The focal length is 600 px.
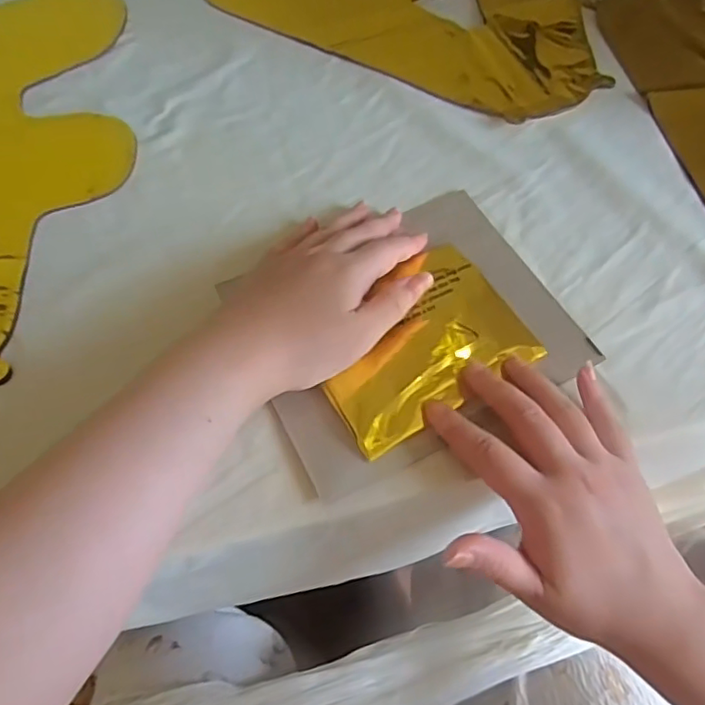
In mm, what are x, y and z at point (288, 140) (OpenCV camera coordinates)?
(-49, -165, 469)

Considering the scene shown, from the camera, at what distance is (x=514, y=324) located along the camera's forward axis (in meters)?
0.37

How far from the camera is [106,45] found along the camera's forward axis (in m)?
0.53

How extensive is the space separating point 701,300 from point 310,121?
319 millimetres

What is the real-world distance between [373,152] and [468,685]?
0.42 m

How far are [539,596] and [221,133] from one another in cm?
39.2

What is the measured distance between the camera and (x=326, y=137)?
471 mm

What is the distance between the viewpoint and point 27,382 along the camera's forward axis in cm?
35.9

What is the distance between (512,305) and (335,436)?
0.14 metres

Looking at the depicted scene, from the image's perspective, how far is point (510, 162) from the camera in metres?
0.46

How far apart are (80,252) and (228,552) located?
223 millimetres

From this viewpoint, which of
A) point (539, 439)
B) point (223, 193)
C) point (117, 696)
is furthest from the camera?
point (117, 696)

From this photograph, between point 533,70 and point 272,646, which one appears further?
point 272,646

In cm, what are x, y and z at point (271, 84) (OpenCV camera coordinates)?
(-6.7, -22.4, 50.1)

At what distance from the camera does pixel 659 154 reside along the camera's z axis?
1.533ft

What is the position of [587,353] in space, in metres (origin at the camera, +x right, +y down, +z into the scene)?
(0.145, 0.001, 0.363)

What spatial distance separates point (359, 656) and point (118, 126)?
467 mm

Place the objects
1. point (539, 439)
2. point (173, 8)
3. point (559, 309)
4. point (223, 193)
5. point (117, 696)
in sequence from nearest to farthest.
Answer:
point (539, 439) < point (559, 309) < point (223, 193) < point (117, 696) < point (173, 8)

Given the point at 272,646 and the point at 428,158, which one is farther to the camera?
the point at 272,646

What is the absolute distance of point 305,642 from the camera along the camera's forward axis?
853mm

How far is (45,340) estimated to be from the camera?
375 millimetres

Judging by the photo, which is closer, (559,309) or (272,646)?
(559,309)

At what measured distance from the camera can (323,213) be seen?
0.43 m
